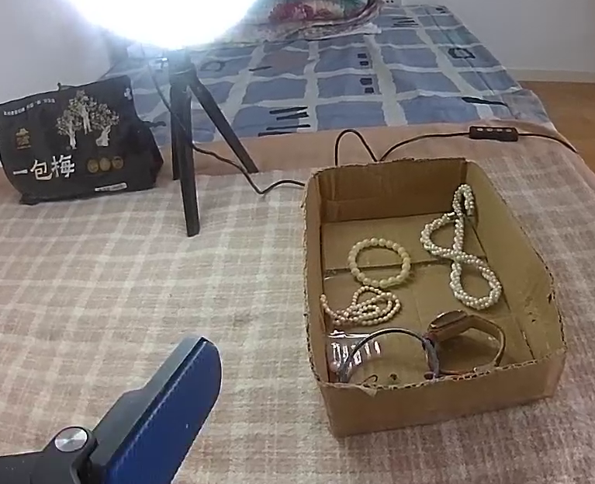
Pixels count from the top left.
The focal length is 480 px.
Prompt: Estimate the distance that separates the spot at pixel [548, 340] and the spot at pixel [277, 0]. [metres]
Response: 1.081

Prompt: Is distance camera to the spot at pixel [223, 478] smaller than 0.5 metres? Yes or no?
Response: yes

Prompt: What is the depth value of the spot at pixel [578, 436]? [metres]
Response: 0.268

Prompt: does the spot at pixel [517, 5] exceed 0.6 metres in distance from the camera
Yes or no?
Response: yes

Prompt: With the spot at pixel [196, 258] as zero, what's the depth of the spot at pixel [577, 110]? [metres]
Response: 0.918

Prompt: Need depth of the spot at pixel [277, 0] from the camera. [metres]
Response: 1.107

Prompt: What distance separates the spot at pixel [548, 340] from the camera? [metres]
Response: 0.302

